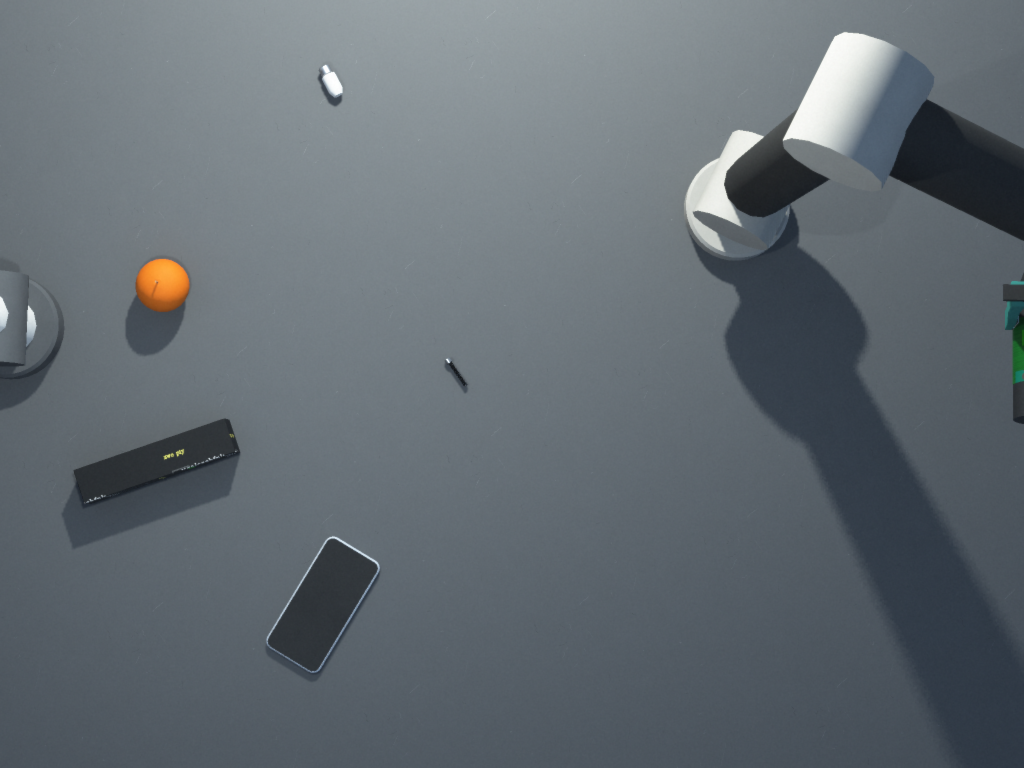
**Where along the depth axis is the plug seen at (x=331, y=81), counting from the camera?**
I'd estimate 216 centimeters.

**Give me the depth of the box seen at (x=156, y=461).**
It's about 211 centimeters away.

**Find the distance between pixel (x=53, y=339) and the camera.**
That's 212 centimeters.

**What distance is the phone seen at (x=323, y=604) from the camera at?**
Close to 213 centimeters.

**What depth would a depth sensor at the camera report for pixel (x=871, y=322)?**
Close to 216 centimeters.

